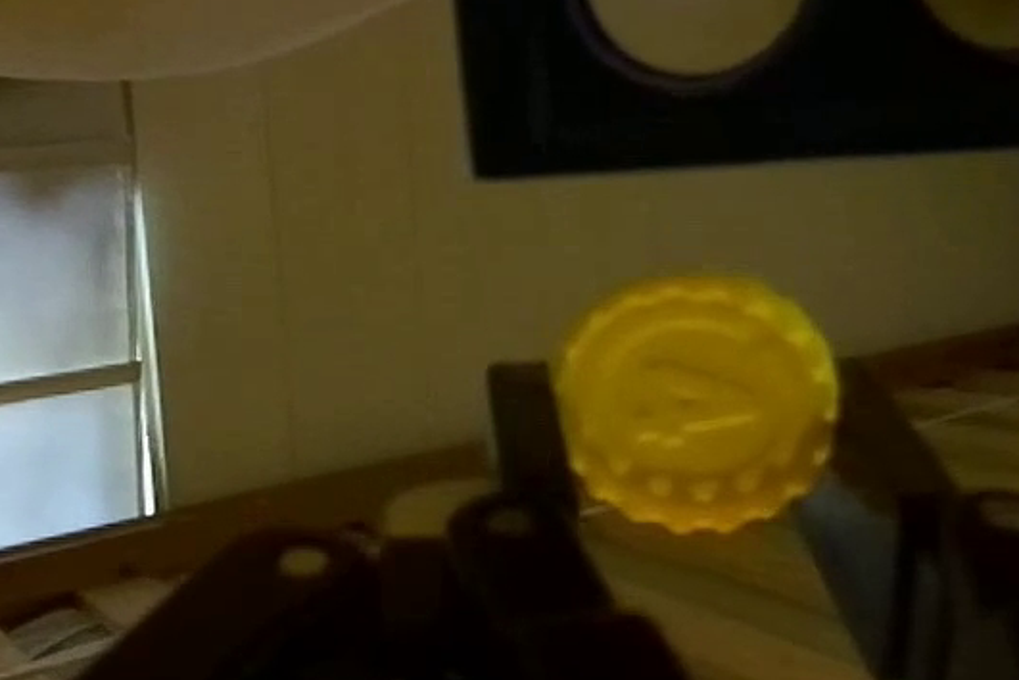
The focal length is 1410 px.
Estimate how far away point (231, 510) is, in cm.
133.7
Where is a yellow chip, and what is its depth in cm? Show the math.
Position in the image: (695, 383)
Endpoints: (561, 404), (835, 404)
Size in pixels = 835 − 561 = 274 px
Real size ≈ 3.0 cm
Depth = focal length × real size / size in pixels = 1410 × 3.0 / 274 = 15.4 cm
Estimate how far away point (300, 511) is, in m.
1.38
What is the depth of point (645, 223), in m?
1.56
